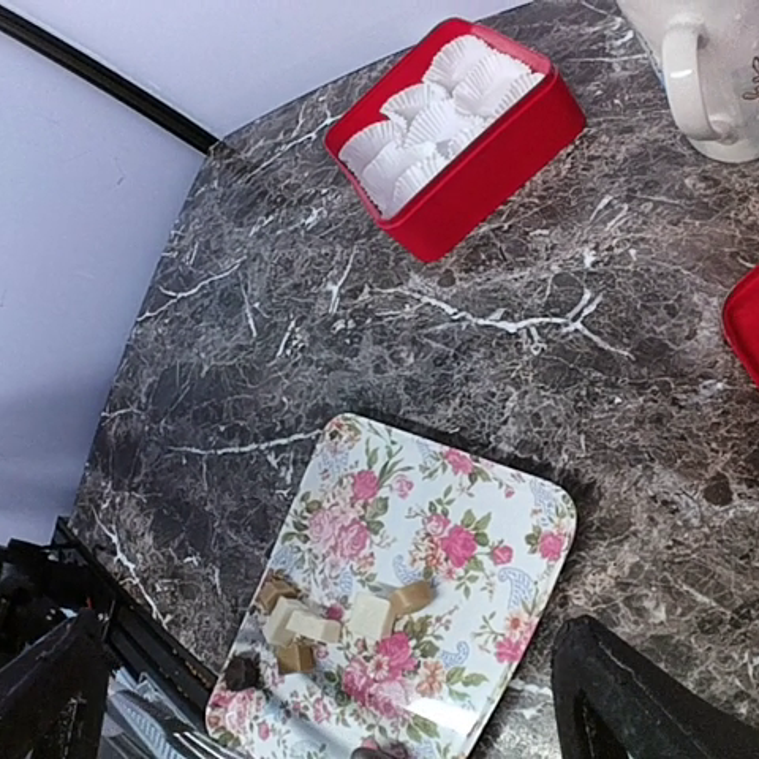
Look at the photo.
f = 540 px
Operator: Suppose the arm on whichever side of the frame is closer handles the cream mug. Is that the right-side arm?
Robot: yes
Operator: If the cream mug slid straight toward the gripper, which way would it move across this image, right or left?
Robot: left
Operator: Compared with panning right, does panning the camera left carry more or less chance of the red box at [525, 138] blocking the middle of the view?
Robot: less
